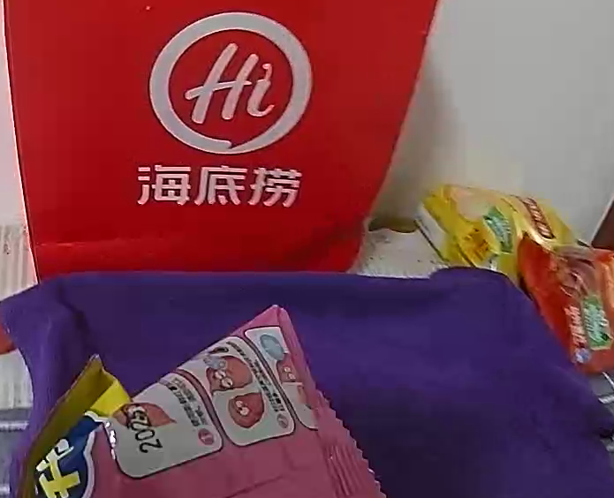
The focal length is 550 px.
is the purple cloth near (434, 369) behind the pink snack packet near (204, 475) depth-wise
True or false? True.
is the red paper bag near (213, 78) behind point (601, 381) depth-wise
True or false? False.
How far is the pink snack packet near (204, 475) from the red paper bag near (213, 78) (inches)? Approx. 9.0in.
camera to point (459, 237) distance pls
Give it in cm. Approx. 46.0cm.
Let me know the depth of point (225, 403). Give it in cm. Approx. 9.5cm.
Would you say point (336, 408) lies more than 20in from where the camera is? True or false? False.
